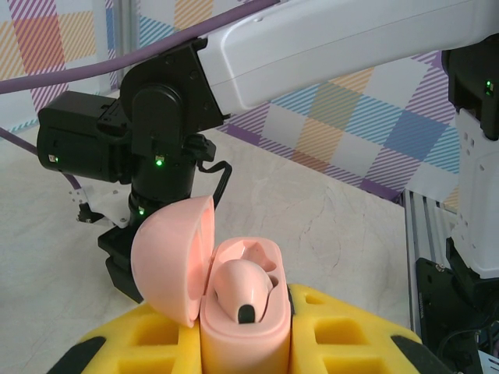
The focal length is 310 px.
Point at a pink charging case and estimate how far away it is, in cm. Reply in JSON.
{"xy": [245, 343], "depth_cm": 6.1}
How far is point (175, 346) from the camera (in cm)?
5.9
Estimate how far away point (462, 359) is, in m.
0.381
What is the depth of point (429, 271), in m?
0.493
